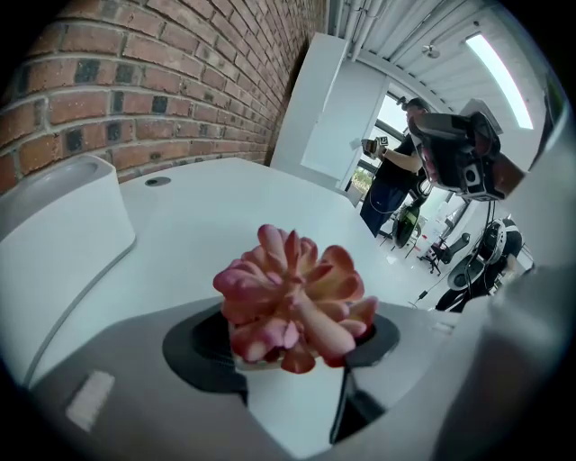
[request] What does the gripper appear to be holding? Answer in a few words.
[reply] A pink succulent plant
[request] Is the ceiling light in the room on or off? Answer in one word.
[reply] On
[request] What's the as-the-crow-flies distance from the surface at [175, 247] to the white table at [225, 203]?
[reply] 0.129 metres.
[request] What distance separates the surface at [166, 254] from the camera?
[reply] 0.116 metres.
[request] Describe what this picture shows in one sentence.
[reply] A wide-angle view from a gripper shows a pink succulent in front of a white tabletop beside a brick wall, with people and equipment in the background.
[request] Give the depth of the white table at [225, 203] relative to the camera.
[reply] 0.237 metres.
